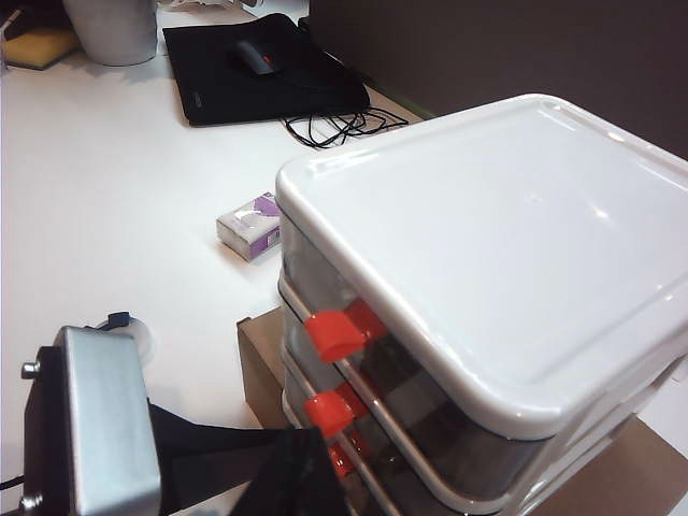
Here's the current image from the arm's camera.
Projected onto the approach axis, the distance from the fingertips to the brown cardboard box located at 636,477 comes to 0.107 meters.
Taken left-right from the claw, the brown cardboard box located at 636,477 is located 0.164 meters right.
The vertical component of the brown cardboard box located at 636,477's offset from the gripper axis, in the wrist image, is 0.163 meters down.
